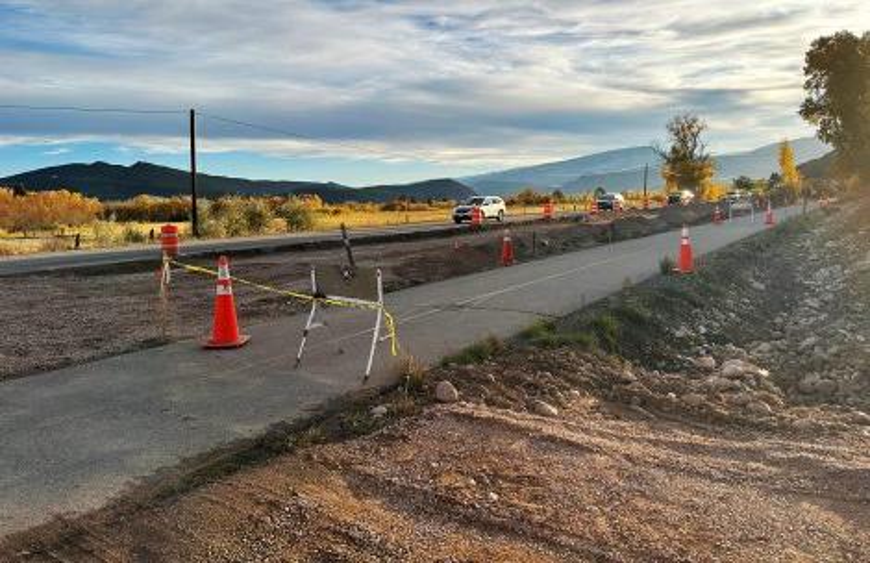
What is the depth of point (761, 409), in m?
9.477
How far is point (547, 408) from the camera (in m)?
8.234
